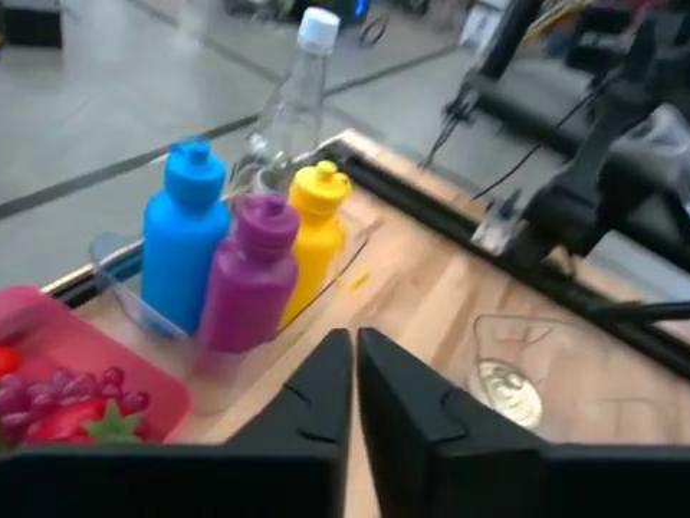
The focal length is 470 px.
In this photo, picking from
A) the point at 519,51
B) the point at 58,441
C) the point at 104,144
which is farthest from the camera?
the point at 104,144

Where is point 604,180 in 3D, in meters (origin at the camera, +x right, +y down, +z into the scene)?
(0.513, -0.155, 0.959)

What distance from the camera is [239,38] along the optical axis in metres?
3.861

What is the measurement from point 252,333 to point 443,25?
5.838 m

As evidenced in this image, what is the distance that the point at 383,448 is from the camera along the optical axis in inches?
3.23

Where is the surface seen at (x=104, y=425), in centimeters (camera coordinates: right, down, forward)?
(-15.4, 10.6, 28.5)

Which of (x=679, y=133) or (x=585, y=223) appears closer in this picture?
(x=585, y=223)

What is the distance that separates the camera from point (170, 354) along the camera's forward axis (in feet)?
1.443

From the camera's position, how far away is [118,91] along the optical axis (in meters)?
2.597

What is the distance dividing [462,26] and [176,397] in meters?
5.914

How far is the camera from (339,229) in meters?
0.445

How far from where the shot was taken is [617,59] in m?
0.477

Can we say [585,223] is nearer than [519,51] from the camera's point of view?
Yes

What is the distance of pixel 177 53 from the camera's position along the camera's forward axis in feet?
10.681

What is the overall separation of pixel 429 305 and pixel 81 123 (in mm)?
2275

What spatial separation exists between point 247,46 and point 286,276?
154.37 inches

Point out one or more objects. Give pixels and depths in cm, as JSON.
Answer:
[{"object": "red strawberry", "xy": [65, 422], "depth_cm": 28.2}]

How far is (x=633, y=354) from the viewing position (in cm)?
69.7
